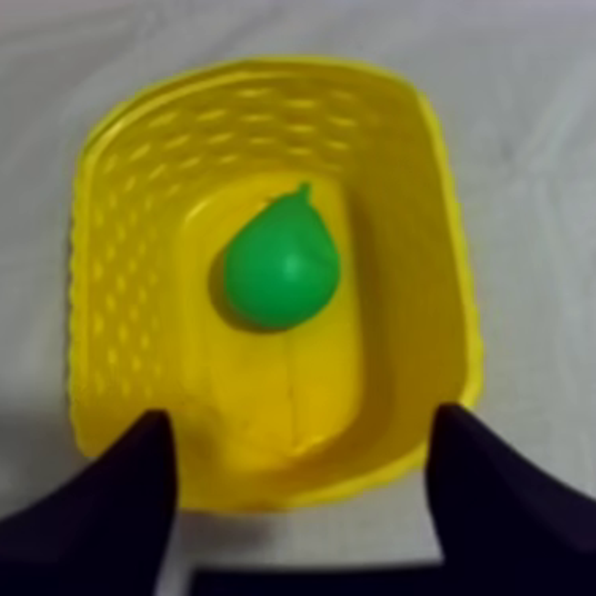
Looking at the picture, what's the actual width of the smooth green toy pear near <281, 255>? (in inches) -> Something like 2.6 inches.
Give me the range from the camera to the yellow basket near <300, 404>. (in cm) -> About 37.8 centimetres from the camera.
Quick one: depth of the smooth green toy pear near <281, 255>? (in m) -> About 0.335 metres.
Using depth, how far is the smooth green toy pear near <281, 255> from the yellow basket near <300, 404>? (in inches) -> 3.9 inches or so.
